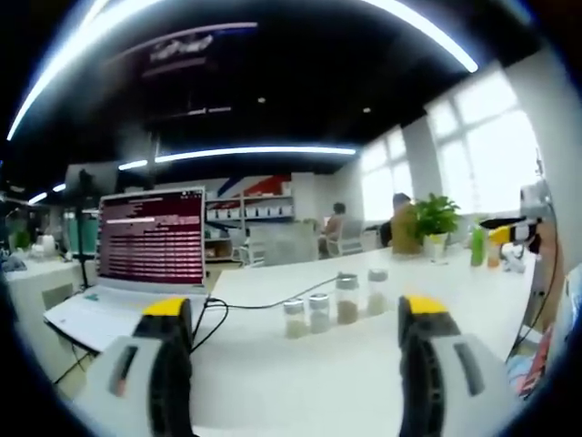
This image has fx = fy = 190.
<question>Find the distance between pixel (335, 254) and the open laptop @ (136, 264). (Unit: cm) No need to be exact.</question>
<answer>286 cm</answer>
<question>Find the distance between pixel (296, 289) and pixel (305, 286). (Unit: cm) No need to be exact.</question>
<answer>4 cm</answer>
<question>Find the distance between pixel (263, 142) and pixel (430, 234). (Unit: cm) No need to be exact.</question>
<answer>372 cm</answer>
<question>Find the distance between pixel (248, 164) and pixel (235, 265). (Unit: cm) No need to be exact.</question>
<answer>275 cm</answer>
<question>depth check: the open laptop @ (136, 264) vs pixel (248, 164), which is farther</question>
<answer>Pixel (248, 164)</answer>
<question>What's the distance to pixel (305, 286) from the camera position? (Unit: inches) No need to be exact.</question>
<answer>29 in</answer>
